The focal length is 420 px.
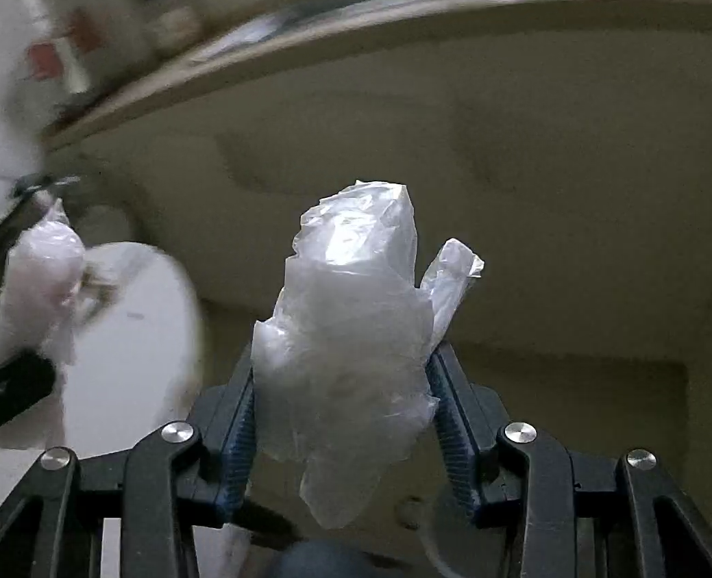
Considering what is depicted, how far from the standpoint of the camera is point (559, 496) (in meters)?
0.06

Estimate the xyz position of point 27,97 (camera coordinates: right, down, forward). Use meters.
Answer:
(-1.054, -0.587, 0.944)

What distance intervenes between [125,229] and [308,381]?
1020 mm

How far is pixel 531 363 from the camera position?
2.865 ft

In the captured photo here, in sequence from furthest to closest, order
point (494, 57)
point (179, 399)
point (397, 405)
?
point (494, 57)
point (179, 399)
point (397, 405)

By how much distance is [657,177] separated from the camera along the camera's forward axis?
435 mm

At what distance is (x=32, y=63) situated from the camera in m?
0.85

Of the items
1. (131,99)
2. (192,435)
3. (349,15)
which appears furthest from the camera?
(131,99)

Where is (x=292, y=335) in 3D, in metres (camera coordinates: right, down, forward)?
(-0.015, 0.011, 0.101)

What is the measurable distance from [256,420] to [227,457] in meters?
0.03

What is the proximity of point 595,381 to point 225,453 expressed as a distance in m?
0.91

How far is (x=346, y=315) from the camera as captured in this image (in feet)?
0.32

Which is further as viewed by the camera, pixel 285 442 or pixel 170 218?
pixel 170 218

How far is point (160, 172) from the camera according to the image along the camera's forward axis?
0.86 m

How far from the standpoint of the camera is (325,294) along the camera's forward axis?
10.0cm

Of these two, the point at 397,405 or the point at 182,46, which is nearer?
the point at 397,405

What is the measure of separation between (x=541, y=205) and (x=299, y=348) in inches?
21.77

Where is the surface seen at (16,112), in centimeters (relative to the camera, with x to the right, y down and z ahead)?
(-107.7, -53.0, 92.5)

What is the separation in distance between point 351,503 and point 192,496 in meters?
0.06

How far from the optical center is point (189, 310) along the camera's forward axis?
12.50 inches

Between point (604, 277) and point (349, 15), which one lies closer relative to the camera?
point (349, 15)

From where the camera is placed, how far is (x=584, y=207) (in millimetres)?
526

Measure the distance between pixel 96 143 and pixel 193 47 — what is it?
15.30 inches
